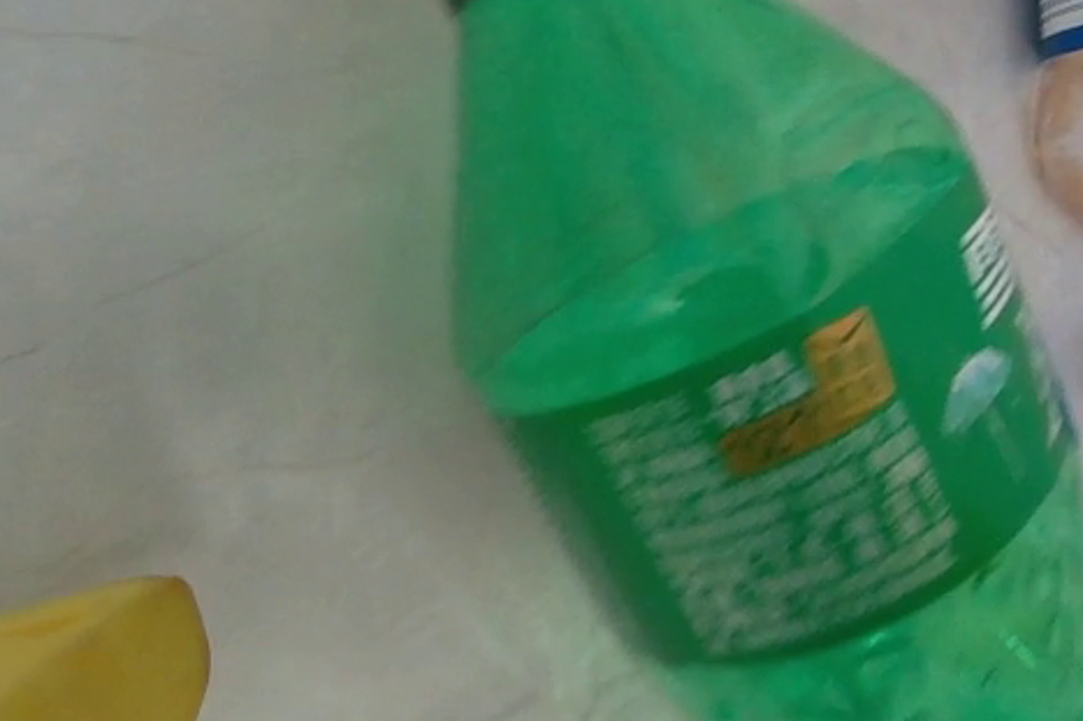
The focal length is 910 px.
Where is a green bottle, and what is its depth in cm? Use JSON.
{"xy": [750, 348], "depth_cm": 7.6}
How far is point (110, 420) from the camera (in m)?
0.101
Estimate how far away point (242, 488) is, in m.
0.108
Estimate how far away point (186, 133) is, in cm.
10.6
